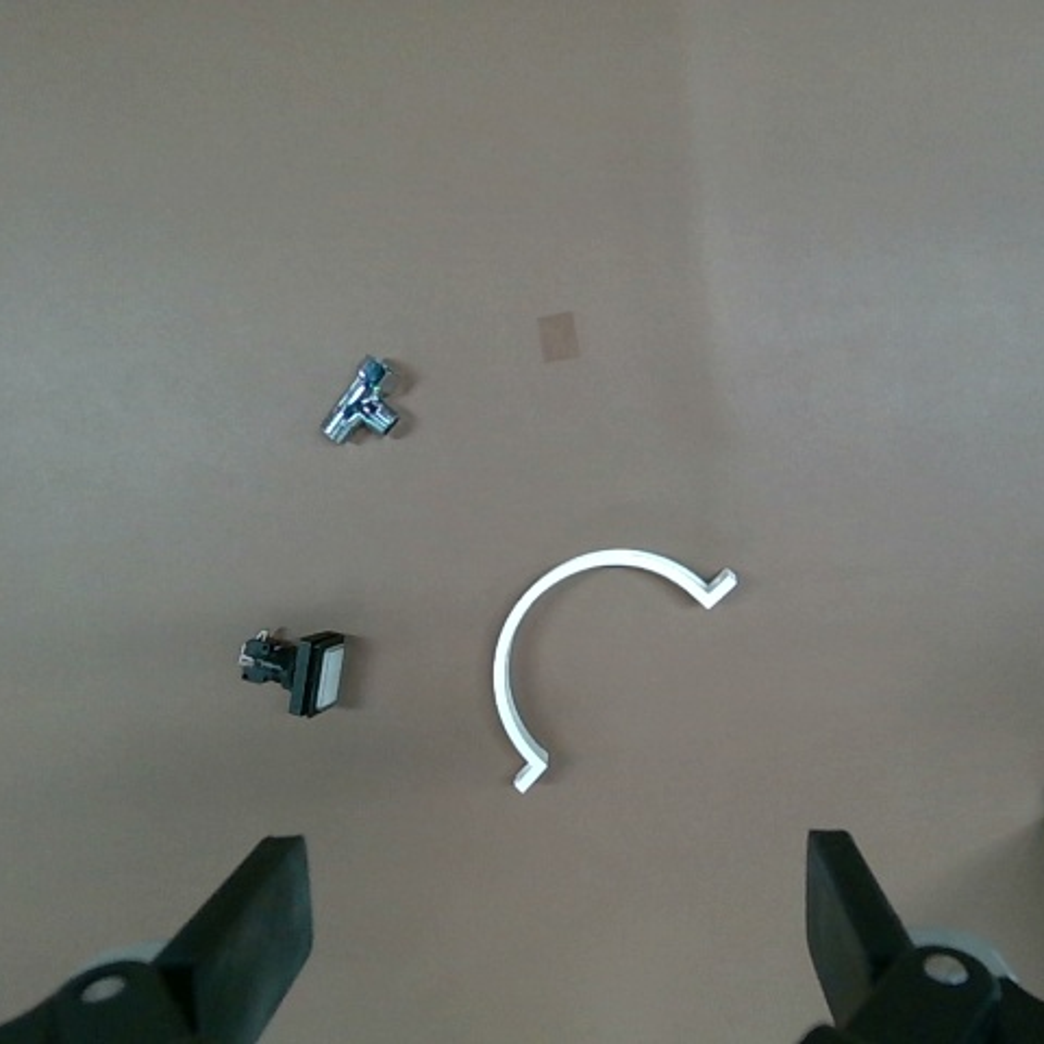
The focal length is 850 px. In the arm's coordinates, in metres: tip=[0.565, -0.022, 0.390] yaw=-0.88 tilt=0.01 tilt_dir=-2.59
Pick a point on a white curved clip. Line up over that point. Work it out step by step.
White curved clip: pixel (601, 560)
Where the gripper would land: (601, 567)
Error right in the image ~ 0.000 m
Error up in the image ~ 0.006 m
Image right, in the arm's axes = (cos(yaw), sin(yaw)) = (cos(-0.88), sin(-0.88)) = (0.637, -0.771)
Image up, in the arm's axes = (-sin(yaw), cos(yaw)) = (0.771, 0.637)
Move = error right * image right + error up * image up = 0.000 * (0.637, -0.771) + 0.006 * (0.771, 0.637) = (0.005, 0.004) m
Target = tip + move = (0.565, -0.022) + (0.005, 0.004) = (0.570, -0.018) m
Length of the move = sqrt(0.005**2 + 0.004**2) = 0.006 m
Lined up to begin with (within 0.02 m)? 0.006 < 0.02, so yes
